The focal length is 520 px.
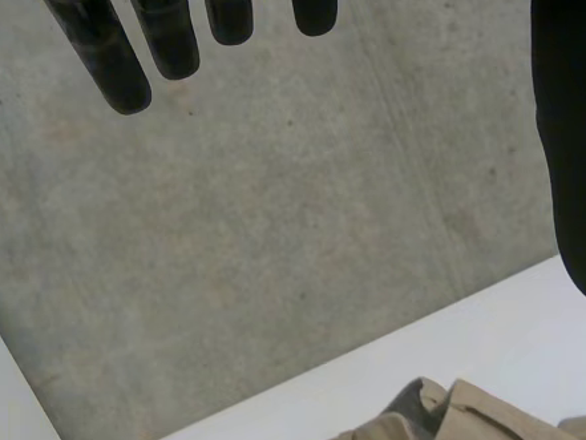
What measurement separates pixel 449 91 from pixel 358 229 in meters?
0.222

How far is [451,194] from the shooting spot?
706 millimetres

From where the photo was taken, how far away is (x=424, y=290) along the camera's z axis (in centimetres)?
72.4

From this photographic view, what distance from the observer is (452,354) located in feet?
2.062

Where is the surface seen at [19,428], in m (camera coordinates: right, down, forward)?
(-0.315, 0.241, 0.621)

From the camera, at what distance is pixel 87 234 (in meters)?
0.664

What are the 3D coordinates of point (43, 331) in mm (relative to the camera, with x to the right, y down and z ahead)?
(-314, 141, 677)

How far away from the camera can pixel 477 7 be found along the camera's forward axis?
0.669 metres

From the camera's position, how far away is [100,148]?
0.651 meters

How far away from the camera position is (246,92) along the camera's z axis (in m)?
0.657

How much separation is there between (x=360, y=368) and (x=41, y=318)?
41.0 centimetres

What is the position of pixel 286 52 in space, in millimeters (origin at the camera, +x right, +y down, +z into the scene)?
(-8, -210, 655)

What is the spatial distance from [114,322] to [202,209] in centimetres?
18.4

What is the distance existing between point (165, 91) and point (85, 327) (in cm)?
31.6

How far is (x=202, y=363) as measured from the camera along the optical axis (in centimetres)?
70.5

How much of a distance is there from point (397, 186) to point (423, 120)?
3.72 inches

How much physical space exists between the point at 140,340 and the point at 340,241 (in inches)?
11.52

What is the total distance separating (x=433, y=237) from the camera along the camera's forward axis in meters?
0.713
